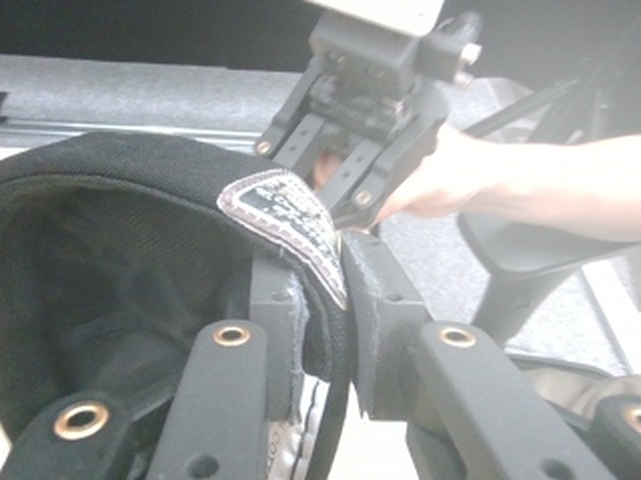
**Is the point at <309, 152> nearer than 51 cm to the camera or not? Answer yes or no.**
Yes

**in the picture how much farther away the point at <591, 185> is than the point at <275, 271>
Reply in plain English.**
Just about 25.5 cm.

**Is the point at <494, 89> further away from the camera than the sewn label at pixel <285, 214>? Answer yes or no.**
Yes

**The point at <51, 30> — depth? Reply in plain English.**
About 128.0 cm from the camera.

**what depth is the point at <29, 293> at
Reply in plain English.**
It's 14.8 cm away.

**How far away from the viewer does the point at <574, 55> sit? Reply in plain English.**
I'd estimate 147.2 cm.

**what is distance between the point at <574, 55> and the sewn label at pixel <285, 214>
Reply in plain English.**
Estimated: 170.8 cm.

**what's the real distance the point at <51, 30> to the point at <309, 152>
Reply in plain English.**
Straight line: 148.5 cm.

